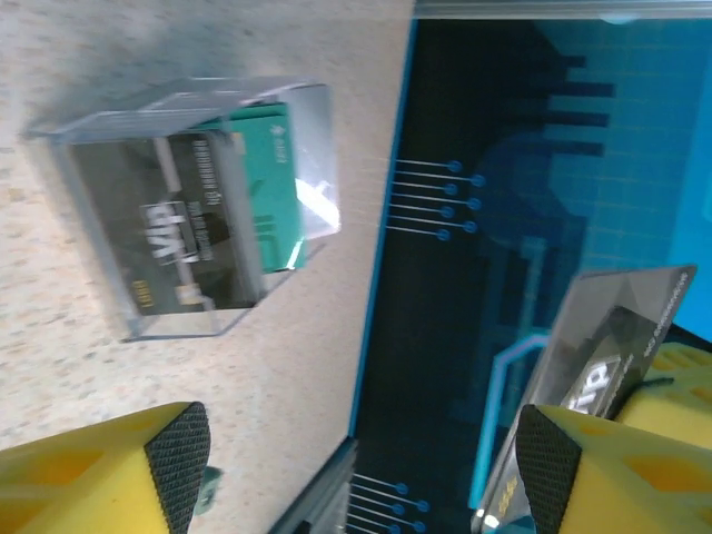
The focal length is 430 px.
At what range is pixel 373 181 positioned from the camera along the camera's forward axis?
1.920ft

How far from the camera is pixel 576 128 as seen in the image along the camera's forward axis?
637 millimetres

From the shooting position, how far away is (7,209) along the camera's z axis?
15.3 cm

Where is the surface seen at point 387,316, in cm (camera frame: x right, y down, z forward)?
(5.3, 8.4, 72.8)

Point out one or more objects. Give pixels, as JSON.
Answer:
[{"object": "clear box", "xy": [314, 134]}]

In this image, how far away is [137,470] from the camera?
0.065 m

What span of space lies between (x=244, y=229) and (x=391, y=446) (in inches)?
24.95

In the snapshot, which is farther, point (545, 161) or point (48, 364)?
point (545, 161)

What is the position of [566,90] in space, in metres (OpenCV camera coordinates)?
(0.315, -0.262, 0.641)

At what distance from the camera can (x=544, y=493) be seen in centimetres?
8.0

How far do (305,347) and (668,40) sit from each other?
65.0cm

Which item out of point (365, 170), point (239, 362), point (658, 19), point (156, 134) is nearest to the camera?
point (156, 134)

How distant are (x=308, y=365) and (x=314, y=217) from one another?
0.836 feet

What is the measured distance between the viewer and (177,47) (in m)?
0.216

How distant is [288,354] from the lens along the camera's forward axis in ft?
1.345

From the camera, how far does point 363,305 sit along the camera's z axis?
638 mm

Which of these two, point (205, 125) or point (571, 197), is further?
point (571, 197)

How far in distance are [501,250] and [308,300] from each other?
1.198ft
